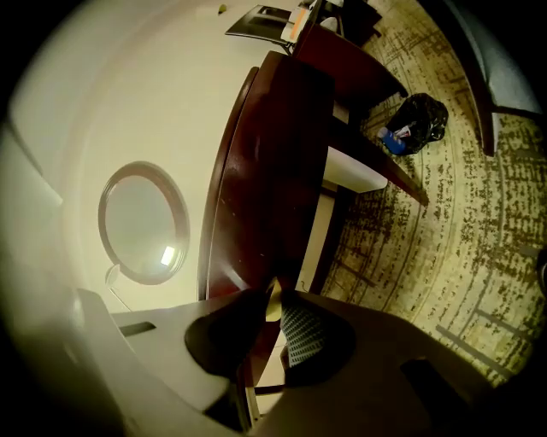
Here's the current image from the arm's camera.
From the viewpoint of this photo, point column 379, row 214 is 58cm away.
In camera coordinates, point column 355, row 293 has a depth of 62cm.
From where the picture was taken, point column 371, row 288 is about 53cm away.
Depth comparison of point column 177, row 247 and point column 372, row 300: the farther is point column 177, row 247.
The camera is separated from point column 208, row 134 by 60cm.
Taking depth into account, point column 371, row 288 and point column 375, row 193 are 54cm apart.
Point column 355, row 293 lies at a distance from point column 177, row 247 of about 109cm.
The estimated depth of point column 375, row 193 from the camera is 63cm.
